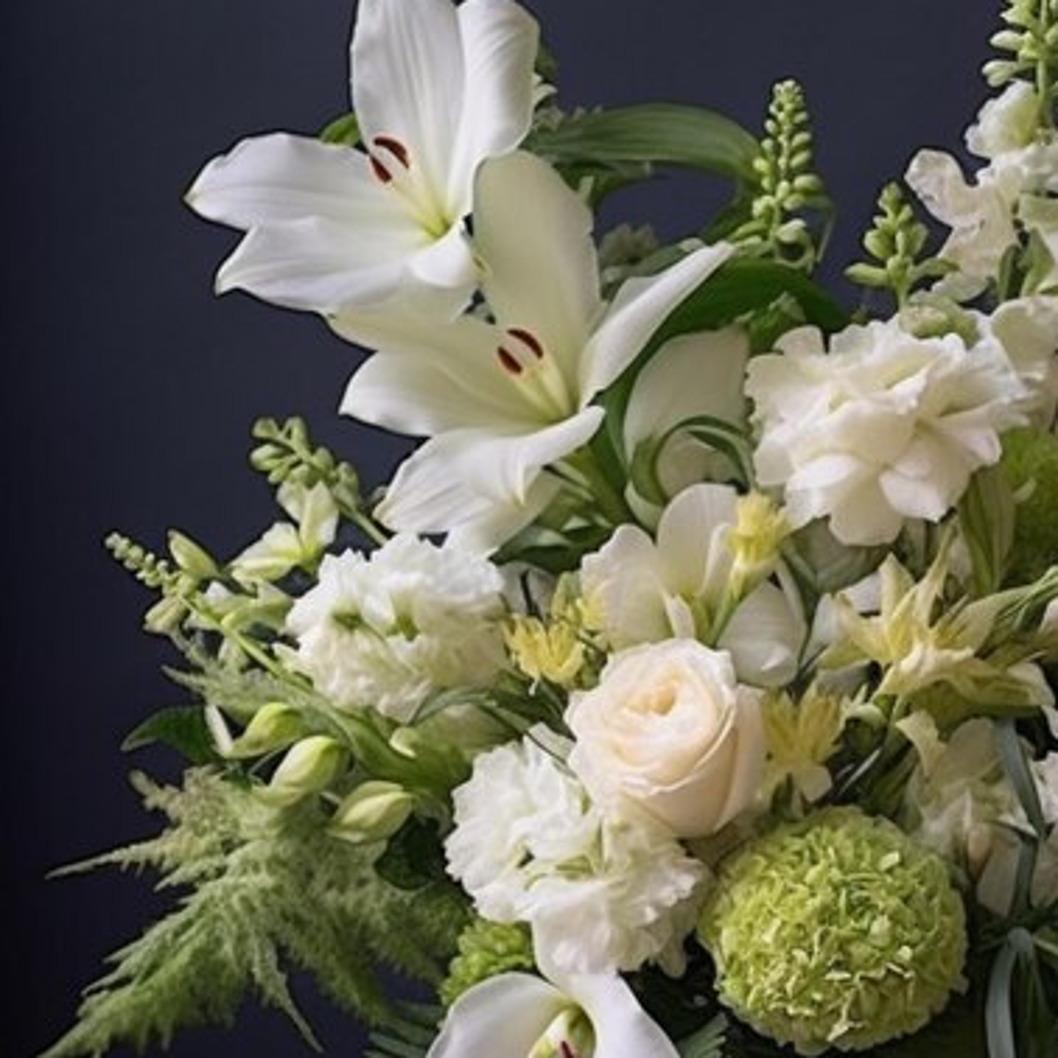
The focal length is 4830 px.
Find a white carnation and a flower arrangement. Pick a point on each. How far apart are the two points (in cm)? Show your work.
White carnation: at (880, 424), depth ~ 174.6 cm
Flower arrangement: at (869, 628), depth ~ 174.9 cm
Difference in the image plane ~ 7.4 cm
Depth difference = 174.9 - 174.6 = 0.3 cm
Distance = sqrt(difference in the image plane**2 + depth difference**2) = sqrt(7.4**2 + 0.3**2) = 7.4 cm
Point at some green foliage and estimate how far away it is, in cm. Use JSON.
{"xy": [250, 922], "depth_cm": 180.5}
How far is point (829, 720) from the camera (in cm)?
174.4
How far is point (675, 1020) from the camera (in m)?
1.761
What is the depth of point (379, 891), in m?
1.830
